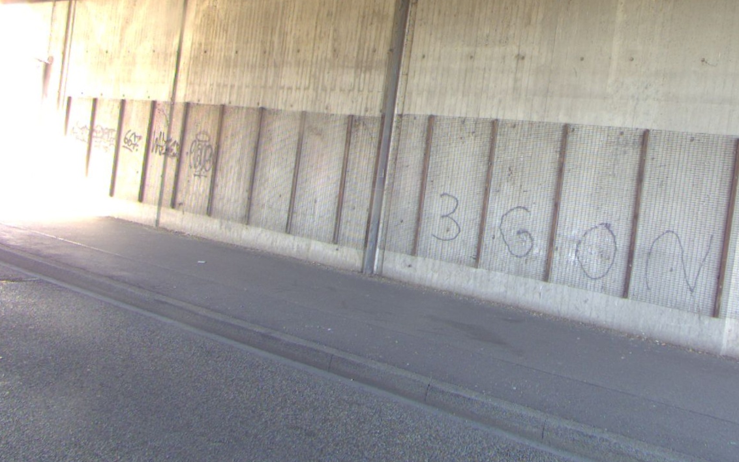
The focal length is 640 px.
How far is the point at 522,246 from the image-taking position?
846cm

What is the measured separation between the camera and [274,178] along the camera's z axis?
11.4 metres

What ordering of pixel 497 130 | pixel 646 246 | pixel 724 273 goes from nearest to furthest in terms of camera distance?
1. pixel 724 273
2. pixel 646 246
3. pixel 497 130

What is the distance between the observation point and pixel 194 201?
12.8 m

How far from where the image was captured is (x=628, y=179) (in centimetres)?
760

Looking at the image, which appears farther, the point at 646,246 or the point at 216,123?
the point at 216,123

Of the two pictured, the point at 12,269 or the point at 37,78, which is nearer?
the point at 12,269

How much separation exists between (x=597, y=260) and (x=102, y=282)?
5.90 metres

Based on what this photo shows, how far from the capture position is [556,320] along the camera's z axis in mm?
8015

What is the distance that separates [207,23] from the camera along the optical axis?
12771 mm

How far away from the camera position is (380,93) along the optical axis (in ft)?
33.0

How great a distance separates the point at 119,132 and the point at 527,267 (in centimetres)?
971

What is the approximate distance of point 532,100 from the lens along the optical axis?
8412mm

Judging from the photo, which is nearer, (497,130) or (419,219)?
(497,130)

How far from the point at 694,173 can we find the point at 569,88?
6.32 feet

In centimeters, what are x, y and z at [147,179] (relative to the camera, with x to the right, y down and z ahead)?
(-444, -101, 1373)

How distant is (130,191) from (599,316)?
10.1 m

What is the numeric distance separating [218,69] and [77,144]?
15.7ft

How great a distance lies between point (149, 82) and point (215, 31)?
2.11 m

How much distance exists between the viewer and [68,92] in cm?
1578

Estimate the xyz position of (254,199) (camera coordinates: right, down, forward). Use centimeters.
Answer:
(-198, -54, 1173)

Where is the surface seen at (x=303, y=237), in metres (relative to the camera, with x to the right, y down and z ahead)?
(-1.06, 0.10, 10.98)

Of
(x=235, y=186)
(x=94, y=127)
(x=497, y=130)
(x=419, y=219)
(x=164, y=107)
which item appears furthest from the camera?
(x=94, y=127)
